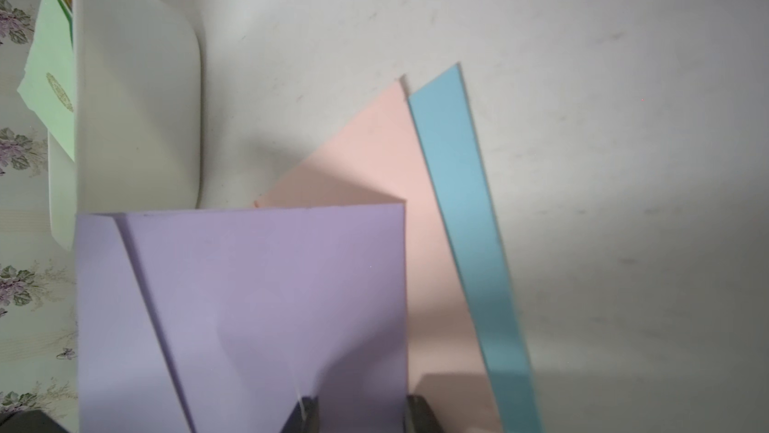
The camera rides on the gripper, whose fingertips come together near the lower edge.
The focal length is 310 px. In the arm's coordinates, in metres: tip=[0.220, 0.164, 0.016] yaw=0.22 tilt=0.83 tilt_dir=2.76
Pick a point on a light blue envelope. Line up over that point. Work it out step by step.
Light blue envelope: pixel (469, 251)
Going straight down, the gripper lands at: (366, 408)
Offset right in the image ~ 0.028 m
Offset up in the image ~ 0.048 m
Image right, in the arm's axes = (cos(yaw), sin(yaw)) = (cos(0.22), sin(0.22)) = (0.976, 0.218)
Image up, in the arm's axes = (-sin(yaw), cos(yaw)) = (-0.218, 0.976)
Move = offset right * image right + offset up * image up = 0.028 * (0.976, 0.218) + 0.048 * (-0.218, 0.976) = (0.017, 0.053) m
Target = tip + move = (0.220, 0.164) + (0.017, 0.053) = (0.237, 0.217) m
Length of the move = sqrt(0.017**2 + 0.053**2) = 0.056 m
Lined up to begin with (within 0.02 m)? 0.056 >= 0.02, so no
